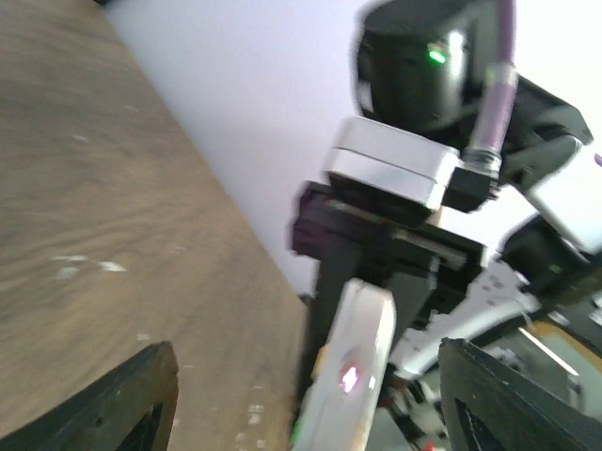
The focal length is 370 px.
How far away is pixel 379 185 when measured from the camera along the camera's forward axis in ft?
0.427

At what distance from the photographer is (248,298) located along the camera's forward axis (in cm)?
57.0

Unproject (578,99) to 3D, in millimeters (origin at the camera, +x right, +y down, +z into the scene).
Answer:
(516, -244, 685)

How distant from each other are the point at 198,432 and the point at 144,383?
0.295 m

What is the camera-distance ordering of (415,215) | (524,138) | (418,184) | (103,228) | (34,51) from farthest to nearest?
1. (34,51)
2. (103,228)
3. (524,138)
4. (415,215)
5. (418,184)

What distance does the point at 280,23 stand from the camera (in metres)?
0.702

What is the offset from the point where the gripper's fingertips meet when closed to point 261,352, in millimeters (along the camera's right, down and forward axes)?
(-62, 138, 417)

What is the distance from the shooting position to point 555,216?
34.0 centimetres

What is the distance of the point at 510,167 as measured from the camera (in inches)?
9.40

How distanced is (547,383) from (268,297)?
2.600 feet

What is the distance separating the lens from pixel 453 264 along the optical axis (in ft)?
0.591

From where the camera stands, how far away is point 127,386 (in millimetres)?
73

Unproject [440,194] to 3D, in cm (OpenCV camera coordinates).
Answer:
(4.8, -1.2, 12.9)

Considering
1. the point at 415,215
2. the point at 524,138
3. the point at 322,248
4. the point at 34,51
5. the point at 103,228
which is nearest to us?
the point at 415,215

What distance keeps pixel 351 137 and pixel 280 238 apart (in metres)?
0.678

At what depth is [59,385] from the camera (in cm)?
24.1

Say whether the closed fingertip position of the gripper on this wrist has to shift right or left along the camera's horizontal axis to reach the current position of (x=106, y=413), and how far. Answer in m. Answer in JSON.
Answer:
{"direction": "left", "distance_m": 0.036}

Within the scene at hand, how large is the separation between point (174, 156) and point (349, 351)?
57.9 centimetres

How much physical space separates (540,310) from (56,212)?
0.512 metres

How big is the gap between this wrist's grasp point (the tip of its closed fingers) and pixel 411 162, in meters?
0.076

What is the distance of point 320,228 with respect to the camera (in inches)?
7.26

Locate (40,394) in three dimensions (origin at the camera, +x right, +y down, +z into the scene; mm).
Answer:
(-166, 104, 229)

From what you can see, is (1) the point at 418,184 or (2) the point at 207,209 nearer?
(1) the point at 418,184

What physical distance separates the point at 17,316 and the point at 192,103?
59.2cm

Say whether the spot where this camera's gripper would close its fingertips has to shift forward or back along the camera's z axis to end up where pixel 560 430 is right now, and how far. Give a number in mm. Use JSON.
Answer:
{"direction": "back", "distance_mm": 40}

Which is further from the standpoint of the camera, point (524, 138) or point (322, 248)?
point (524, 138)

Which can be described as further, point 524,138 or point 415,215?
point 524,138
